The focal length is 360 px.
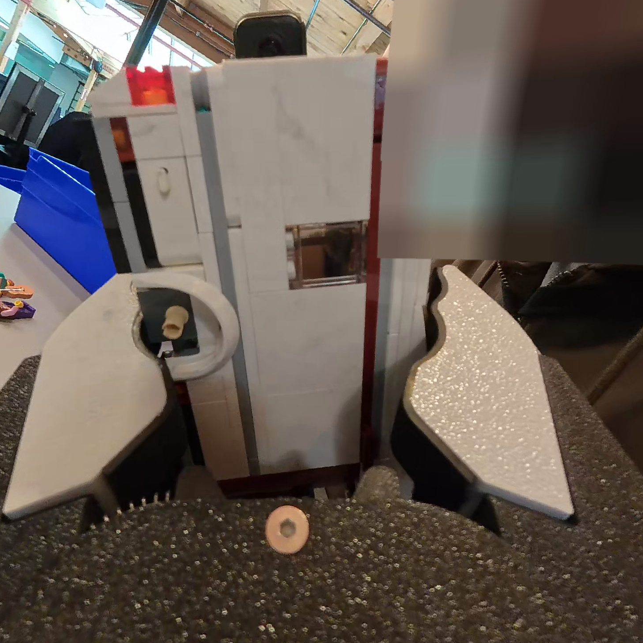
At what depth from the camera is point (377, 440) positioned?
0.114 meters

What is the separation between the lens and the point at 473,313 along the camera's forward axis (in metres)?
0.102

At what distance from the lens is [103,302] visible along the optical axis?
9.5 centimetres

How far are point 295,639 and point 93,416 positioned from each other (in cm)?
5.1

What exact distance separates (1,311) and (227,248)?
294 mm

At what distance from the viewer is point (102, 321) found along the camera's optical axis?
0.293 feet

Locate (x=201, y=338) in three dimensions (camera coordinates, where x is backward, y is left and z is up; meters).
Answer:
(-0.088, 0.031, -0.004)

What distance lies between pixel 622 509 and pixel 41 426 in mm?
100

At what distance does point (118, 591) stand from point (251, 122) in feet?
0.253

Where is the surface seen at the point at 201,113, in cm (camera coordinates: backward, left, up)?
(-6.5, 2.4, 4.1)

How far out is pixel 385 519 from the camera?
55 millimetres

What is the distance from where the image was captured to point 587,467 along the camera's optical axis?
0.069m

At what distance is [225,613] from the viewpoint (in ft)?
0.148

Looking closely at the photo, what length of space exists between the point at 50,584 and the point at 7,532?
0.015 metres

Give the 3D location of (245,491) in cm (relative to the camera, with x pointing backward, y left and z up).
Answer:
(-11.5, 2.4, -5.2)

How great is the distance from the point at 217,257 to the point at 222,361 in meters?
0.027

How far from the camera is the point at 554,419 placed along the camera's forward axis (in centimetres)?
7.6

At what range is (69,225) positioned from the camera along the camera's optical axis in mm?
394
